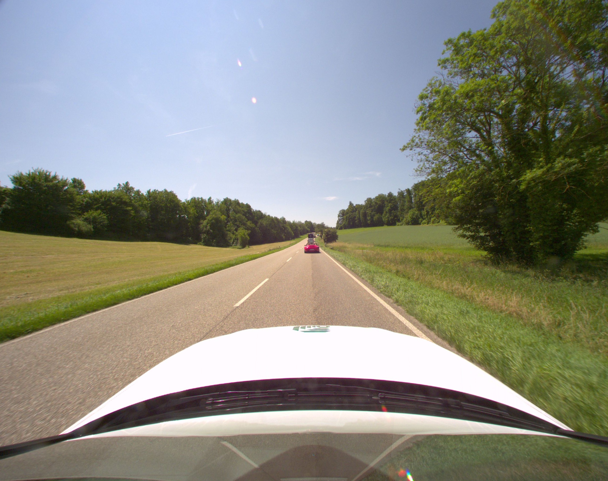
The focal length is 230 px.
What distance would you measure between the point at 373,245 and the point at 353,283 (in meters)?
45.1

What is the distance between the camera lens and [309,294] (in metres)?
6.52

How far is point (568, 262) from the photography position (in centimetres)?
1663

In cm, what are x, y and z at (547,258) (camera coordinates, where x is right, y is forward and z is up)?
(1755, 1668, -140)

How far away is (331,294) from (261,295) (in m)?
2.01

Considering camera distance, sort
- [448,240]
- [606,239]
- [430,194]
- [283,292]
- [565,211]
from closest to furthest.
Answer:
[283,292] < [565,211] < [430,194] < [606,239] < [448,240]

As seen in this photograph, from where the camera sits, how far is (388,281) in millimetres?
7532

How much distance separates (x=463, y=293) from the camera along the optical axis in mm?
8002

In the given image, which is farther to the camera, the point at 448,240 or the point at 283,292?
the point at 448,240

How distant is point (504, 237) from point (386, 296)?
19.2 meters

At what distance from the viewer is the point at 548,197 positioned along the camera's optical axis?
50.6ft

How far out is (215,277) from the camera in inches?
435

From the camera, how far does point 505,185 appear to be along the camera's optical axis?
15807 mm

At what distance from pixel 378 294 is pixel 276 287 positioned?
3.24 meters

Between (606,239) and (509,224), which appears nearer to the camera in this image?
(509,224)

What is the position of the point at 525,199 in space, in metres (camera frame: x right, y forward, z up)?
(17.02, 17.86, 3.11)

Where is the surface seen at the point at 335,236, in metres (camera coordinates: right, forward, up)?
(9.23, 76.24, 0.96)

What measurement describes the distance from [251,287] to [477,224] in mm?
22087

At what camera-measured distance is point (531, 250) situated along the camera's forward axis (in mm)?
17873

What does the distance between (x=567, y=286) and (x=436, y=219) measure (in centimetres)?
1131

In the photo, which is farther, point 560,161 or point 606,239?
point 606,239

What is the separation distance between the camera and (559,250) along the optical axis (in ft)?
54.1

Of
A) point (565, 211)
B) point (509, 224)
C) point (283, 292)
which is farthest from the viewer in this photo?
point (509, 224)
